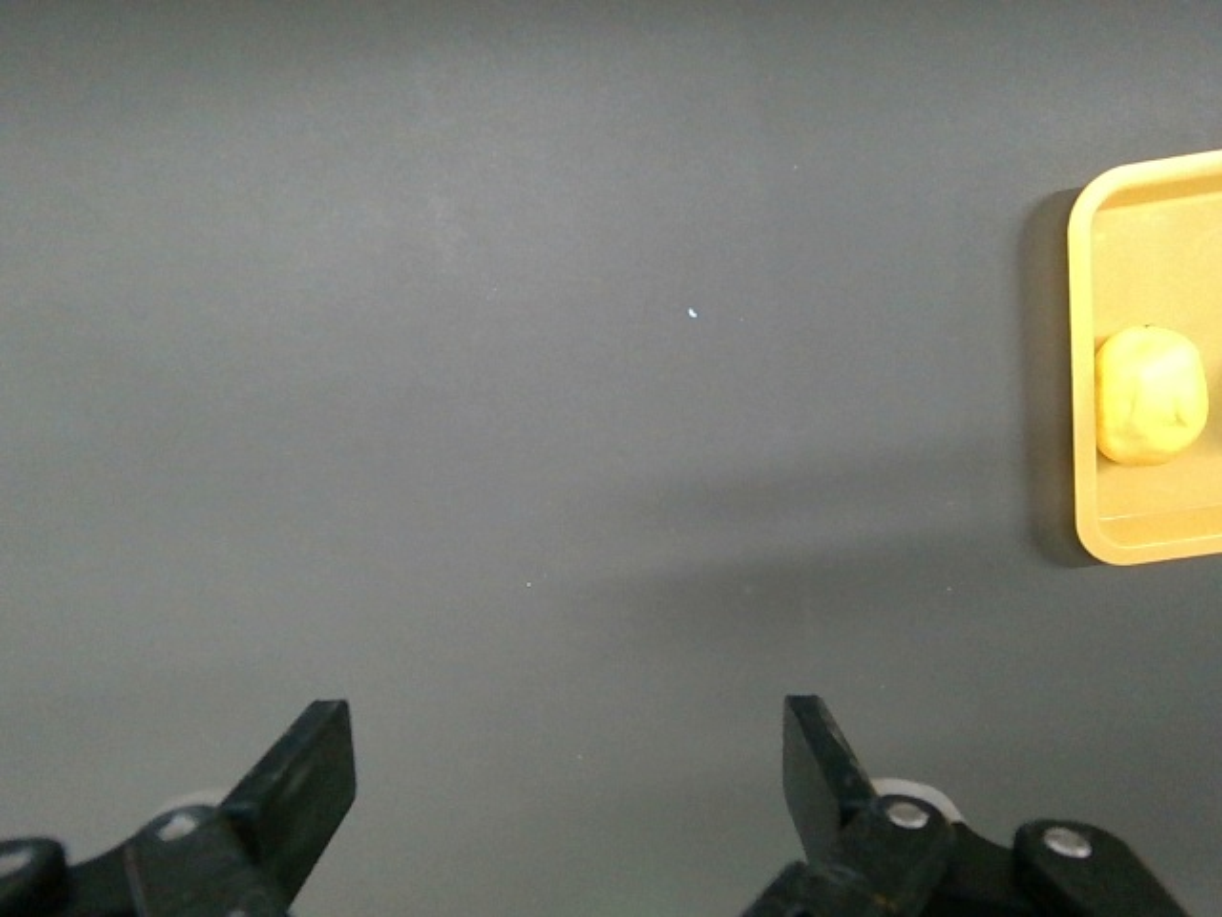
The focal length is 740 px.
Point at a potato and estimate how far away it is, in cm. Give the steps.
Position in the image: (1152, 394)
Edges: (1151, 325), (1151, 465)
Span in the image = 465 - 325 = 140 px
Actual span ≈ 9.0 cm
Depth = focal length * actual span / span in the image = 740 * 9.0 / 140 = 47.6 cm
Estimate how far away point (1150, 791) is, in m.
0.56
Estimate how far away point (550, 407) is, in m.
0.51
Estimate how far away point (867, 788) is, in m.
0.12
